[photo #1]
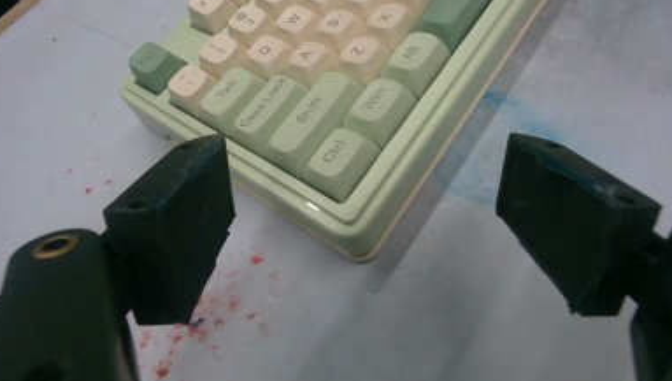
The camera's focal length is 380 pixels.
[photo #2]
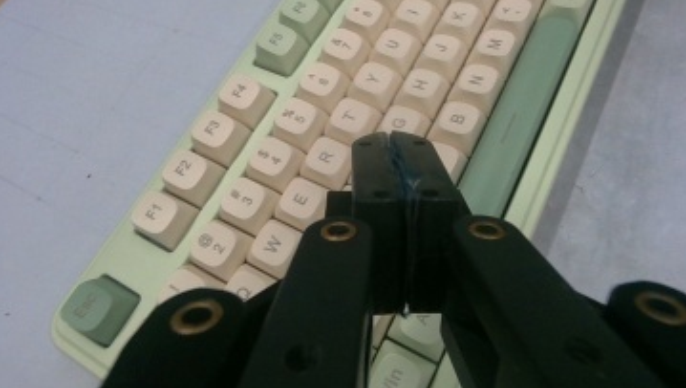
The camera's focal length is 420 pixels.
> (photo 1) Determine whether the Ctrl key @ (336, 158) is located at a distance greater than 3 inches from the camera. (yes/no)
Yes.
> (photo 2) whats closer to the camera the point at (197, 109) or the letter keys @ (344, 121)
letter keys @ (344, 121)
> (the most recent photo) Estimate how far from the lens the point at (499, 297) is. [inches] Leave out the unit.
2.4
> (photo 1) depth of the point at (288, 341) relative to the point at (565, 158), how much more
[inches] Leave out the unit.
1.7
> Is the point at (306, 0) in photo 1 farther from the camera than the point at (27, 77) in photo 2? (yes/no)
No.
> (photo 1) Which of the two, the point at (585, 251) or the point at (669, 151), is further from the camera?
point at (669, 151)
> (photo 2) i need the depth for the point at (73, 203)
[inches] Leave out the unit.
8.5
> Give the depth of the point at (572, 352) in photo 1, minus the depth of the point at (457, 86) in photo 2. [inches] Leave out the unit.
-2.1
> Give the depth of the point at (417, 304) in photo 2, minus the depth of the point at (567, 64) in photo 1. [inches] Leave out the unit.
-2.2
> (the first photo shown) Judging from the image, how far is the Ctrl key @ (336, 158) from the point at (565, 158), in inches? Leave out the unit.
2.5
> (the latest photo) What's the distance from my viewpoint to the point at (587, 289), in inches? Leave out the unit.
5.6
